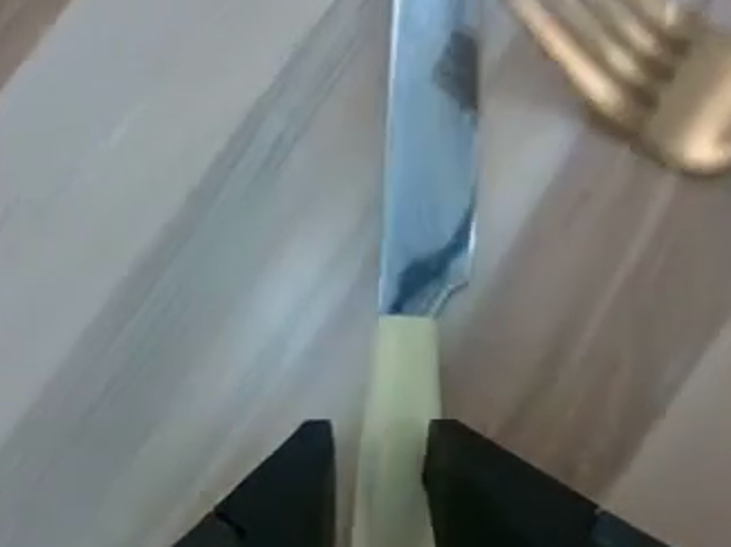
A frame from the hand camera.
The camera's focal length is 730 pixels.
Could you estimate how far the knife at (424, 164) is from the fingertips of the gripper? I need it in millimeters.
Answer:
51
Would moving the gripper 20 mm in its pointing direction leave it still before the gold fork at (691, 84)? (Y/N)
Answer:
Y
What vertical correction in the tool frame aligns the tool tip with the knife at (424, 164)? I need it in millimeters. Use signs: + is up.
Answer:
+39
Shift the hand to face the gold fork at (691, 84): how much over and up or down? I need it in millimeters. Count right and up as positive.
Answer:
(+55, +52)
